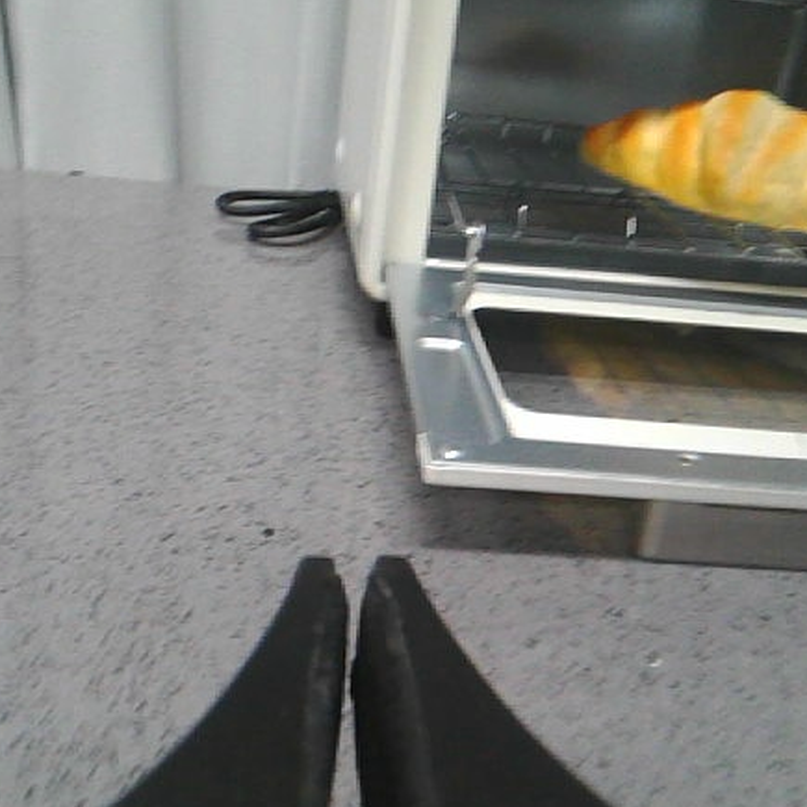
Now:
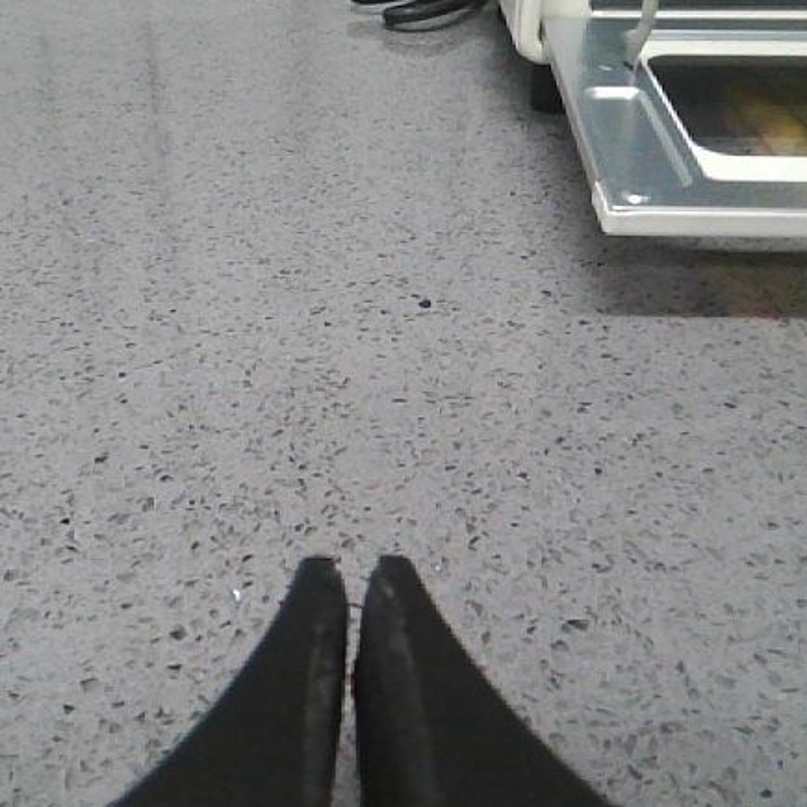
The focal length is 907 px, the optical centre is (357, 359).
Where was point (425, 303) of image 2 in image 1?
[268, 531]
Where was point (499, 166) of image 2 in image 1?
[345, 390]
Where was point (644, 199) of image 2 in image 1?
[459, 454]
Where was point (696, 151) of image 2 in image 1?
[506, 407]
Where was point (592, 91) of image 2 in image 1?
[423, 342]
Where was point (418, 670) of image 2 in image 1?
on the gripper
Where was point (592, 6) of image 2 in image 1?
[428, 254]
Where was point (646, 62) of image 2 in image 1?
[470, 313]
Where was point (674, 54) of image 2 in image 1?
[494, 307]
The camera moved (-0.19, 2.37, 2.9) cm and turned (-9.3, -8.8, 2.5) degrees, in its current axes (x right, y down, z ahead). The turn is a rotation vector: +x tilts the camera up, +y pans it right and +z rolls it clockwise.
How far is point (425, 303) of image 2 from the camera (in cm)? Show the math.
Match in image 1: (268, 531)
Lens distortion: small
Without the rotation = (268, 531) rotated by (9.3, 8.8, -2.5) degrees = (412, 382)
Shift in y = 382 − 303 = 79 px
Pixels from centre = 382 − 359 = 23 px
Depth = (focal length × move down − pixels from centre × move ahead) ÷ shift = (907 × 2.37 − 23 × 2.9) ÷ 79 = (2149.59 − 66.7) ÷ 79 = 2082.89 ÷ 79 = 26.4 cm
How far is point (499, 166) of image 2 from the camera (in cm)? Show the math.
Match in image 1: (345, 390)
Lens distortion: small
Without the rotation = (345, 390) rotated by (9.3, 8.8, -2.5) degrees = (484, 239)
Shift in y = 239 − 166 = 73 px
Pixels from centre = 239 − 359 = -120 px
Depth = (focal length × move down − pixels from centre × move ahead) ÷ shift = (907 × 2.37 − (-120) × 2.9) ÷ 73 = (2149.59 − (-348)) ÷ 73 = 2497.59 ÷ 73 = 34.2 cm
